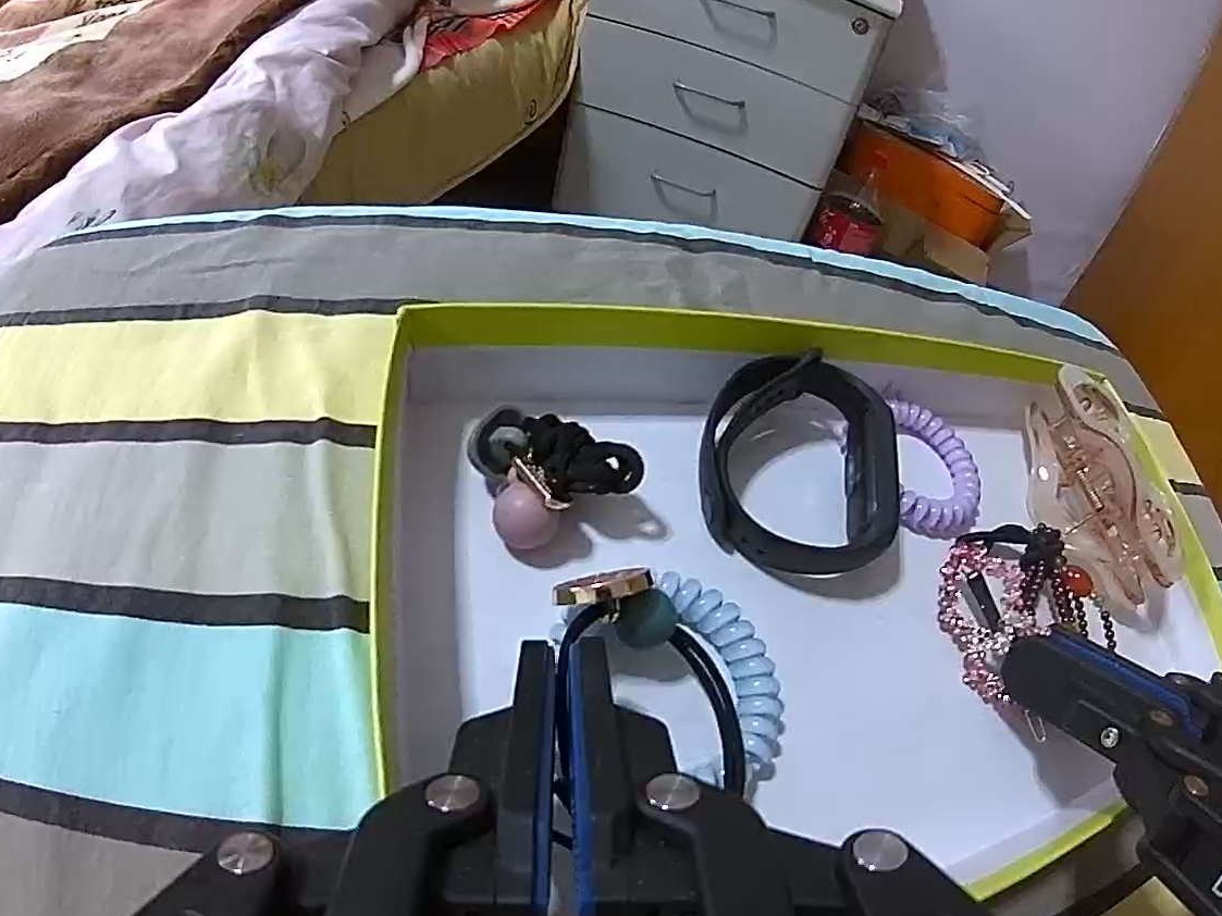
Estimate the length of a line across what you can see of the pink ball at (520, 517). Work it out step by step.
Real size ≈ 1.5 cm
Endpoints: (496, 497), (548, 541)
Apparent size = √((548 - 496)² + (541 - 497)²) = 68 px
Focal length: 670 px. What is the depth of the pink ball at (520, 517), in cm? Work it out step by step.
Depth = focal length × real size / apparent size = 670 × 1.5 / 68 = 14.8 cm
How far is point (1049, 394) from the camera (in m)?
0.202
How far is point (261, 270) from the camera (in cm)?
20.5
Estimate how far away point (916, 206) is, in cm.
94.3
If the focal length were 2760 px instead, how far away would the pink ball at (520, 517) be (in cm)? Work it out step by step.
Depth = focal length × real size / apparent size = 2760 × 1.5 / 68 = 60.9 cm
